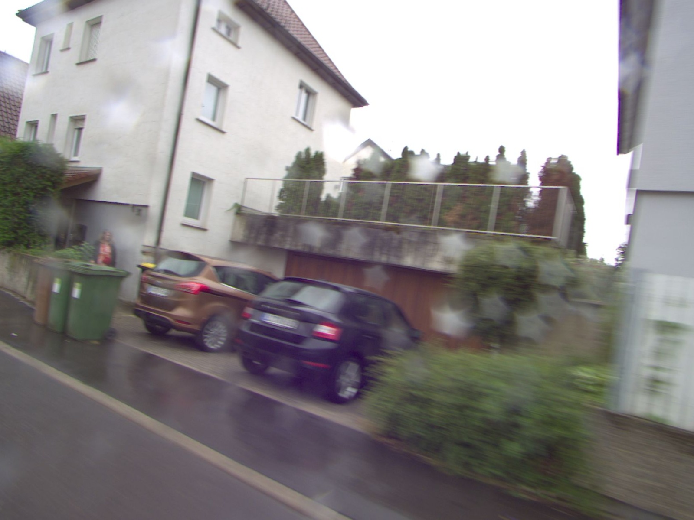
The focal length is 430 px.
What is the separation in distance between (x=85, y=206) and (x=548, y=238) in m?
11.6

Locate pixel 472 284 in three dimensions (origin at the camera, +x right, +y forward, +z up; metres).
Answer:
(1.69, 5.85, -0.33)

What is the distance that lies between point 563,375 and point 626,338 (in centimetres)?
77

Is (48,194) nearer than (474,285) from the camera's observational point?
No

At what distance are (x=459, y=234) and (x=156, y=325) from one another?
593 cm

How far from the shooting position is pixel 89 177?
440 inches

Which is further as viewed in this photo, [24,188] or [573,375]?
[24,188]

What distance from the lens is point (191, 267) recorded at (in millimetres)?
7284

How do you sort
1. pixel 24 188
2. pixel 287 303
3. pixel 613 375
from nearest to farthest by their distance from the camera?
pixel 613 375
pixel 287 303
pixel 24 188

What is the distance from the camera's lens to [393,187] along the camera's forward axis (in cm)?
1067

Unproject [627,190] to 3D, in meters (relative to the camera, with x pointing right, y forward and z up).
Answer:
(3.41, 5.32, 0.81)

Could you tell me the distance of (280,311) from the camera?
206 inches

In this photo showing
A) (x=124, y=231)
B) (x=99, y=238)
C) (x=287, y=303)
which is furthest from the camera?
(x=124, y=231)

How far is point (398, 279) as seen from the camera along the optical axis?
33.3 feet

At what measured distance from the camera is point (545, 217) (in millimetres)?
8821

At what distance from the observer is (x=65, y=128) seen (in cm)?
1269

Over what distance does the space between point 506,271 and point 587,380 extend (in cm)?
211

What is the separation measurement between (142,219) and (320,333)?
7205 mm

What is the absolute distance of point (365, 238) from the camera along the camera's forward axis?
9920 millimetres

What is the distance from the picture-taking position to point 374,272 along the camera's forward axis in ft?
34.5

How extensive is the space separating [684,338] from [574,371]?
3.57ft

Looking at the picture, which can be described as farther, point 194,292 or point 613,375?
point 194,292

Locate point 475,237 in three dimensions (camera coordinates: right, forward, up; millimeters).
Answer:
(2564, 8629, 430)
